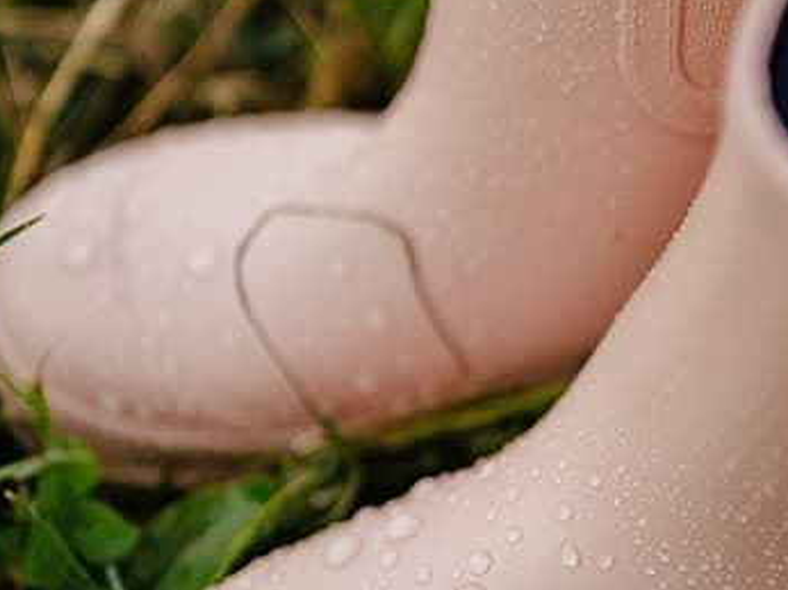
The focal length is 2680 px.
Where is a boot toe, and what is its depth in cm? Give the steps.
Location: (151, 290)
Edge pixels: (64, 431), (265, 121)
Apparent span = sqrt((265 - 64)^2 + (431 - 121)^2) = 369 px
Actual span ≈ 6.9 cm
Distance from the camera = focal length * actual span / apparent span = 2680 * 6.9 / 369 = 50.1 cm
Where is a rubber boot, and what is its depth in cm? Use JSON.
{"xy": [424, 183], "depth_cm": 46.9}
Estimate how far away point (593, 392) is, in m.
0.404
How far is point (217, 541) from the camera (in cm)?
48.6
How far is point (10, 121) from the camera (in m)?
0.570
